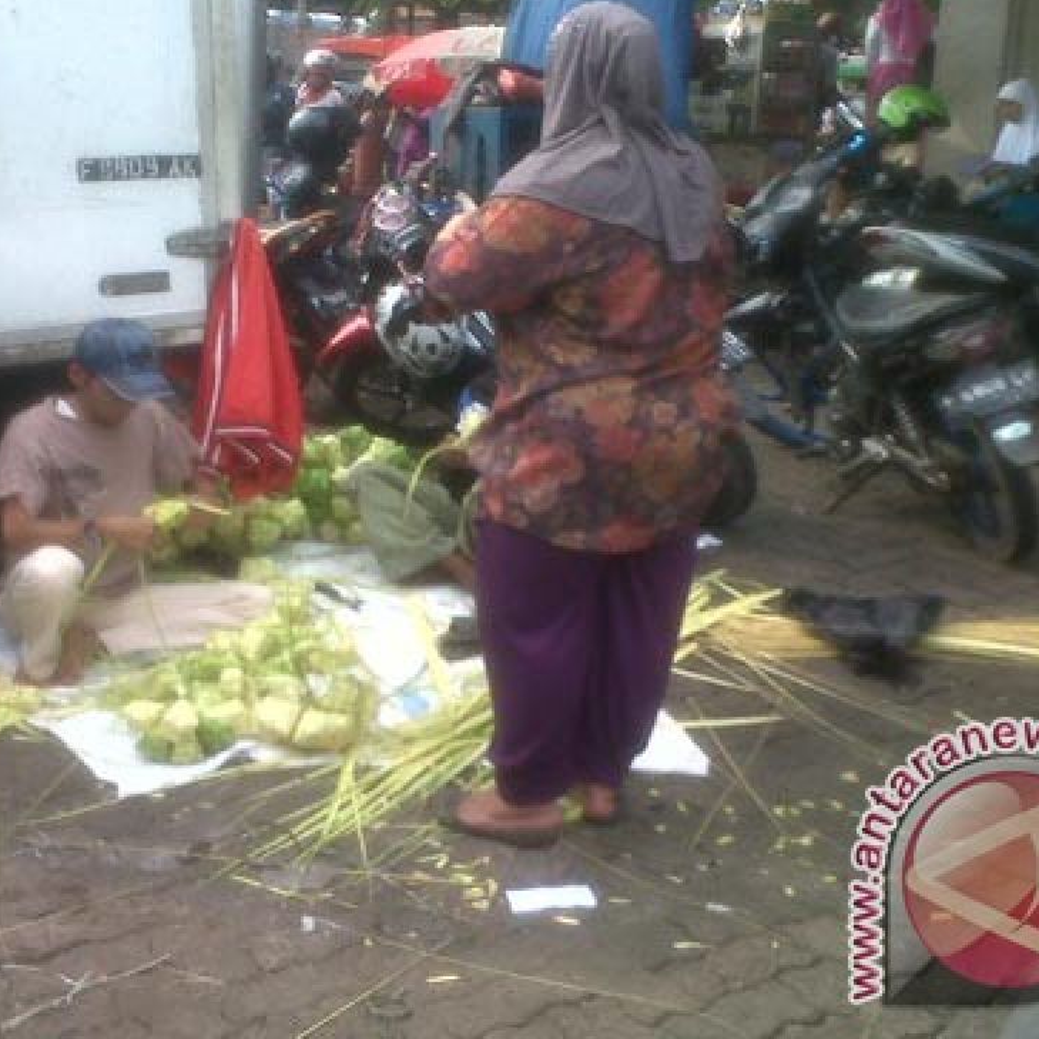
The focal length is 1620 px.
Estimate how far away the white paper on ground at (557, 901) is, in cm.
324.8
